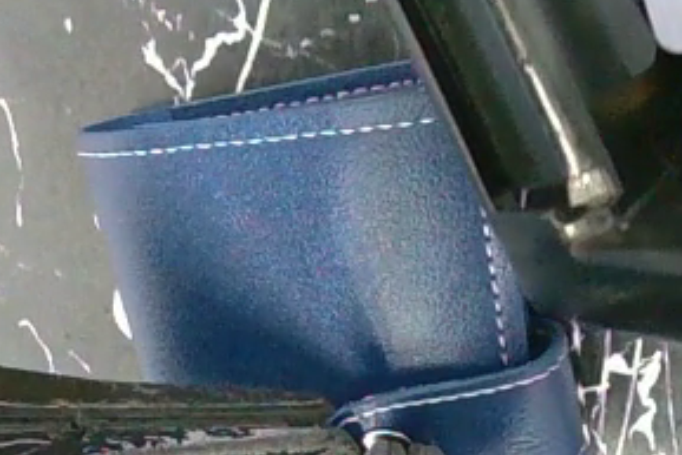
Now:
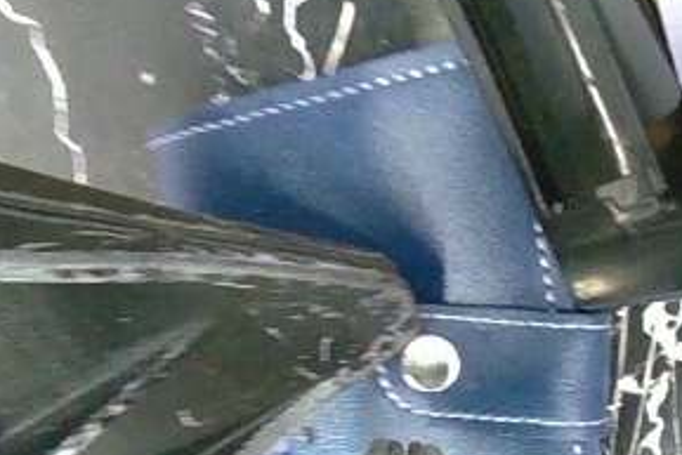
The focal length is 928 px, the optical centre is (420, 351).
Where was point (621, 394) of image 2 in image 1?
[609, 376]
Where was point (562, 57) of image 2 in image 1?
[494, 30]
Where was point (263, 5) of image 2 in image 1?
out of view
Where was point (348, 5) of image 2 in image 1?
out of view
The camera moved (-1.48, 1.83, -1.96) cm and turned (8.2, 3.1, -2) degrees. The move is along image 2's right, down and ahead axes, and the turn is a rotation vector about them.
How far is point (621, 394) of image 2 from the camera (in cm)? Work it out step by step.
In image 1: (609, 376)
Lens distortion: small
With the camera's turn undone = (609, 376) rotated by (-8.2, -3.1, 2) degrees = (556, 515)
Shift in y = 515 - 394 = 121 px
Pixels from centre = 515 - 351 = 164 px
Depth = (focal length * move down - pixels from centre * move ahead) / shift = (928 * 1.83 - 164 * (-1.96)) / 121 = (1698.24 - (-321.44)) / 121 = 2019.68 / 121 = 16.7 cm
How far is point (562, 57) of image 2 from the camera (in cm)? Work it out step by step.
In image 1: (494, 30)
Lens distortion: small
With the camera's turn undone = (494, 30) rotated by (-8.2, -3.1, 2) degrees = (450, 175)
Shift in y = 175 - 57 = 118 px
Pixels from centre = 175 - 351 = -176 px
Depth = (focal length * move down - pixels from centre * move ahead) / shift = (928 * 1.83 - (-176) * (-1.96)) / 118 = (1698.24 - 344.96) / 118 = 1353.28 / 118 = 11.5 cm
